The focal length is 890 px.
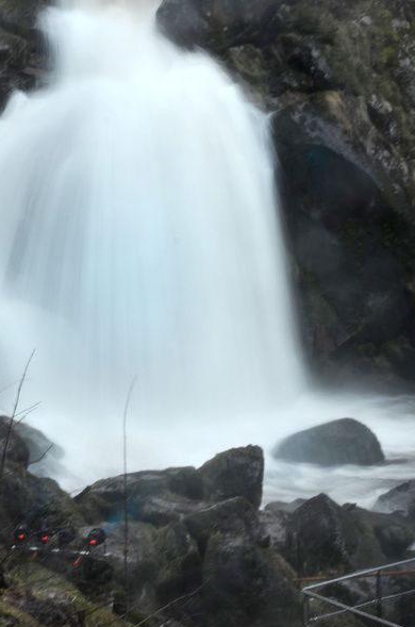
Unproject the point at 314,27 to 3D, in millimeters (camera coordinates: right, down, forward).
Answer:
(2360, -6331, 19669)

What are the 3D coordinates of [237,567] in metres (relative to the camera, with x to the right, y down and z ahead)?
(0.26, 2.18, 7.65)

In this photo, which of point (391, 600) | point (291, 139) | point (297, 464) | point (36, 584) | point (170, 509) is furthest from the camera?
point (291, 139)

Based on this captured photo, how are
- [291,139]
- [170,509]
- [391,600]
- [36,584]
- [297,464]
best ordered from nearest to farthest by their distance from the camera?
[36,584] < [391,600] < [170,509] < [297,464] < [291,139]

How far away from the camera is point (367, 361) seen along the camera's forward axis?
18186mm

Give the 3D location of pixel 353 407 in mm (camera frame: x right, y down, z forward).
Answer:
(2781, 1781, 17068)

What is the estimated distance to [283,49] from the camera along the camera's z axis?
19.8 meters

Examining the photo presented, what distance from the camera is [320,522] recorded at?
8.89 m

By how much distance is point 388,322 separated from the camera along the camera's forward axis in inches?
711

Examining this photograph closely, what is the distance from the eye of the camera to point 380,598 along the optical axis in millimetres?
7511

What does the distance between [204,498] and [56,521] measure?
91.7 inches

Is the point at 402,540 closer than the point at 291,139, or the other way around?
the point at 402,540

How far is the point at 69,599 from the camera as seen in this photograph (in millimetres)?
5650

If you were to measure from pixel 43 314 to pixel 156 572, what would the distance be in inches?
314

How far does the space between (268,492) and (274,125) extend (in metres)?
8.82

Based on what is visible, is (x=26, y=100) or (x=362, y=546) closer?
(x=362, y=546)

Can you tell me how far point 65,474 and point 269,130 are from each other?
927 cm

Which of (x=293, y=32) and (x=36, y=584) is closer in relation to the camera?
(x=36, y=584)

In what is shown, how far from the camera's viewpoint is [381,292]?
1797 cm

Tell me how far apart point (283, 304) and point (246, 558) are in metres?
10.2

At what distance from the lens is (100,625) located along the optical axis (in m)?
5.58

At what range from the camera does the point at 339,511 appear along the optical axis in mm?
9149

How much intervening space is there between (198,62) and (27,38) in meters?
3.87
